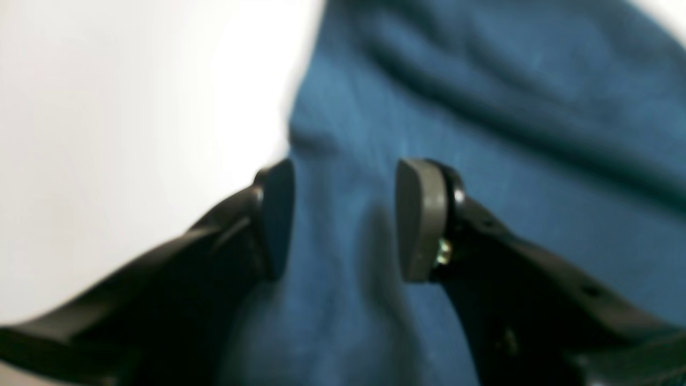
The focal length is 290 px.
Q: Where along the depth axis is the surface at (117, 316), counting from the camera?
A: 4.9 centimetres
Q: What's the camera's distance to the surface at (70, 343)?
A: 4.3 centimetres
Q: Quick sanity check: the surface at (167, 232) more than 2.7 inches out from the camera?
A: Yes
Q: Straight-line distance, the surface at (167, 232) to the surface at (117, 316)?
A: 12.7 centimetres
